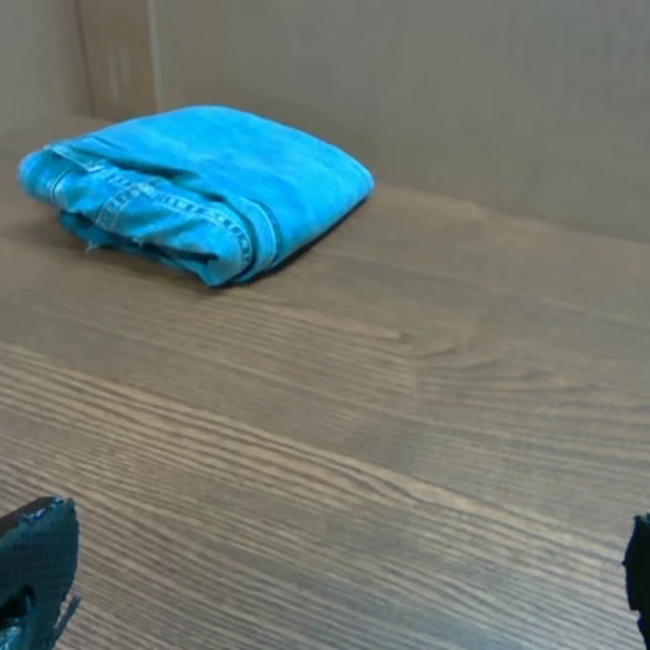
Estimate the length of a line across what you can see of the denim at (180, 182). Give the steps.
True span ≈ 21.3 cm
Opposite edges: (58, 142), (325, 231)
Span in pixels = sqrt((325 - 58)^2 + (231 - 142)^2) = 281 px
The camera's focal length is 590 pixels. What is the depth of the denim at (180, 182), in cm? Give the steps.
Depth = focal length * true span / span in pixels = 590 * 21.3 / 281 = 44.7 cm
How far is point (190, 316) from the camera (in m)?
0.401
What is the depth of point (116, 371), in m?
0.350
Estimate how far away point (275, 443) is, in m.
0.319
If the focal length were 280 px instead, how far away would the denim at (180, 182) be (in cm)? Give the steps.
Depth = focal length * true span / span in pixels = 280 * 21.3 / 281 = 21.2 cm
